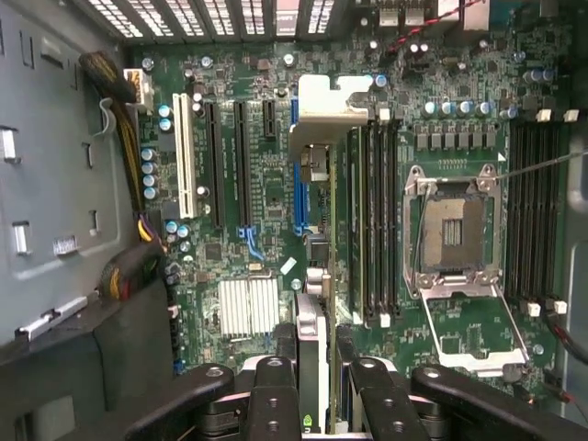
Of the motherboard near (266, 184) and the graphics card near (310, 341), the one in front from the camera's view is the graphics card.
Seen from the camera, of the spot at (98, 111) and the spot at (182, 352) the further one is the spot at (182, 352).
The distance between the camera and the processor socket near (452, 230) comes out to 0.28 m.
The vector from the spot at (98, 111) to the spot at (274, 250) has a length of 0.15 m.
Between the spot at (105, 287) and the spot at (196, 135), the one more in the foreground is the spot at (105, 287).
